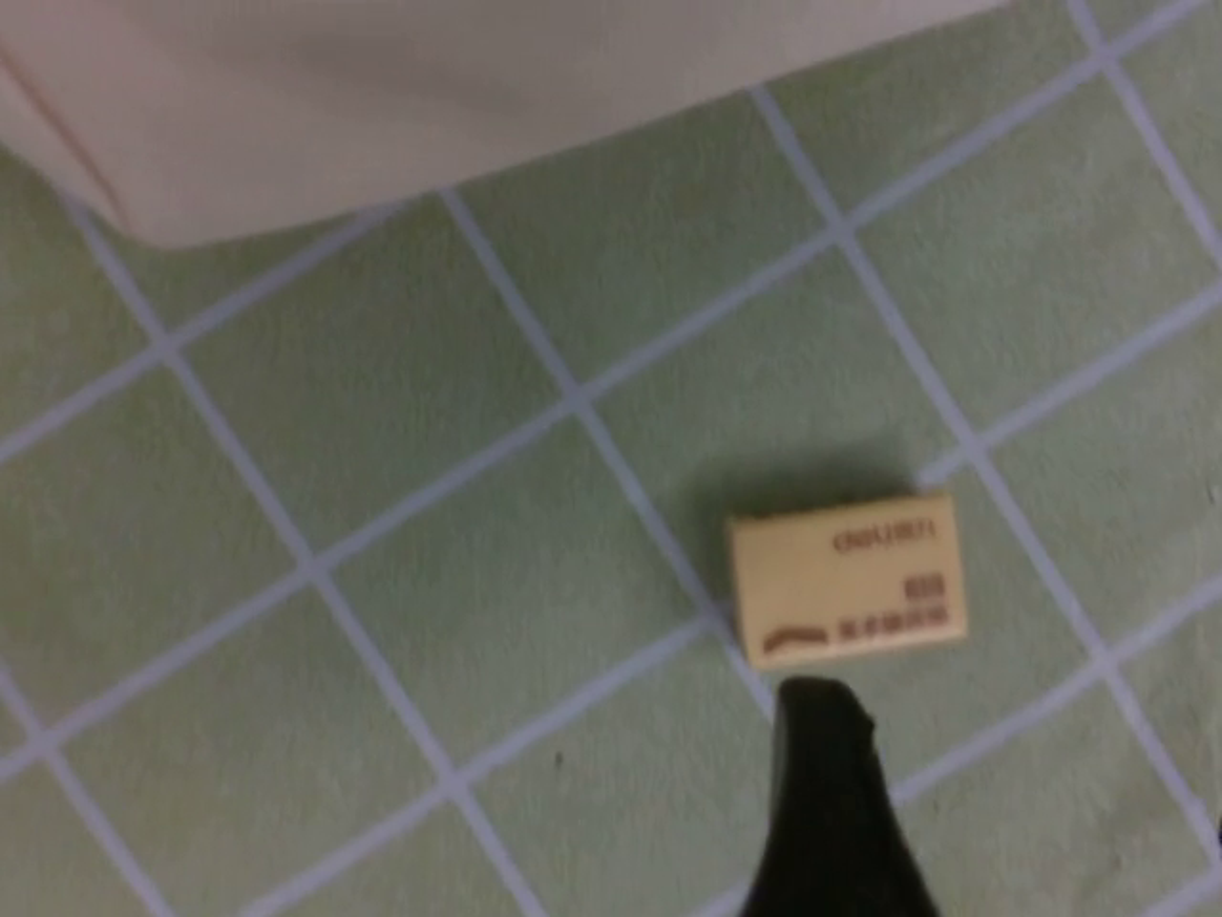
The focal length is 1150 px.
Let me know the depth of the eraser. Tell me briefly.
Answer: The distance between the lens and the eraser is 18.7 cm.
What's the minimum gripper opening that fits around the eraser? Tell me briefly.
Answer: Edge to edge, the eraser spans 2.4 cm.
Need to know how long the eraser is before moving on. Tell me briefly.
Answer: The span of the eraser along its longest direction is 3.7 cm.
